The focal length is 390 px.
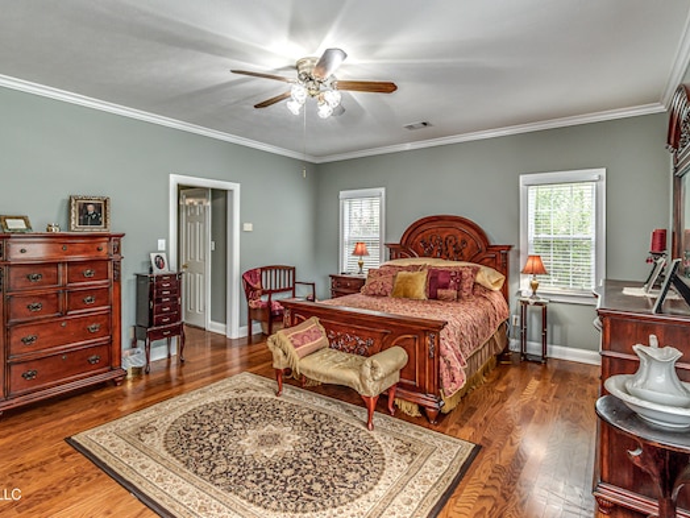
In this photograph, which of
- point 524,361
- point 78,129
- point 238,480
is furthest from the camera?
point 524,361

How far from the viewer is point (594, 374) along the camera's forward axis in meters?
4.10

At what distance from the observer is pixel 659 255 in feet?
11.1

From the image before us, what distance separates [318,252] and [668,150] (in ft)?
15.3

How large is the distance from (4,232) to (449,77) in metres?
3.77

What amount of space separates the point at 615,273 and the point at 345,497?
3.81 metres

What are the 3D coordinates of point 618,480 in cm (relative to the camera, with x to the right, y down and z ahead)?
(142, 115, 208)

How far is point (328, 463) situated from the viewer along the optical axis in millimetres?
2434

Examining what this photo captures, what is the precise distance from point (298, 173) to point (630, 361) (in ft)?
17.0

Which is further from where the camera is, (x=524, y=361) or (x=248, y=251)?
(x=248, y=251)

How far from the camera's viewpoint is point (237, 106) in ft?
13.3

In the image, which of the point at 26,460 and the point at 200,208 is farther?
the point at 200,208

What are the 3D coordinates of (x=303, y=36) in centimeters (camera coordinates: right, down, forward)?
(-28, -149, 264)

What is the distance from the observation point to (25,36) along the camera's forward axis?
263cm

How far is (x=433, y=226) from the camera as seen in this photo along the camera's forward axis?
5421mm

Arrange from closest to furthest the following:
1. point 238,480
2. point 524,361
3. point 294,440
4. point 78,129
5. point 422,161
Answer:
1. point 238,480
2. point 294,440
3. point 78,129
4. point 524,361
5. point 422,161

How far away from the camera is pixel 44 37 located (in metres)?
2.65

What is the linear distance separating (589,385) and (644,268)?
1.42 m

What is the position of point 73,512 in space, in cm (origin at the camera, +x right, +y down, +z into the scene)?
(-139, 129, 198)

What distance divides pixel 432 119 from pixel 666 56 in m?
2.06

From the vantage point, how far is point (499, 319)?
4388 millimetres

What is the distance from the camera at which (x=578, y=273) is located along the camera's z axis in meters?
4.53
